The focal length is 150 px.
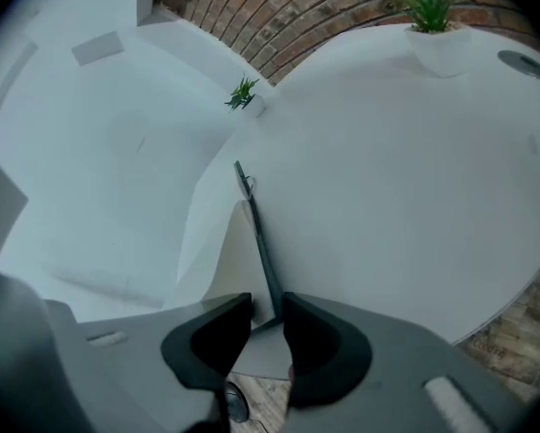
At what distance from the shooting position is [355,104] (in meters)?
0.131

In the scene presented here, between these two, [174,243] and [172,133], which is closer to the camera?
[172,133]

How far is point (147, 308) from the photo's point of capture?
2.038 feet

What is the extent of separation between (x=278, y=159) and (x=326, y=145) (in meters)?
0.073

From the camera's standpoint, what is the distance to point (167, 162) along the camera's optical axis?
57.5 cm

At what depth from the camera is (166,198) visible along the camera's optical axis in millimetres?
608

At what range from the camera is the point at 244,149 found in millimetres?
312

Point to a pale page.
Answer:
[239,269]

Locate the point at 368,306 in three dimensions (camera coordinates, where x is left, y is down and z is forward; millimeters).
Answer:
(-60, 54, 71)

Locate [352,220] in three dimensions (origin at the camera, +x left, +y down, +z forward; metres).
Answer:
(-0.060, 0.003, 0.100)

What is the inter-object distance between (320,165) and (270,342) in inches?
6.77

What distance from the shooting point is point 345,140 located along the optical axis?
0.419 feet

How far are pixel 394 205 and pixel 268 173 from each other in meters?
0.157

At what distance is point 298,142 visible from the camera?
0.586ft

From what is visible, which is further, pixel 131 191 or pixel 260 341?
pixel 131 191

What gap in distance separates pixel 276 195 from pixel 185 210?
0.658 m

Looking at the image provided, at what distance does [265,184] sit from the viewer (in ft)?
0.643
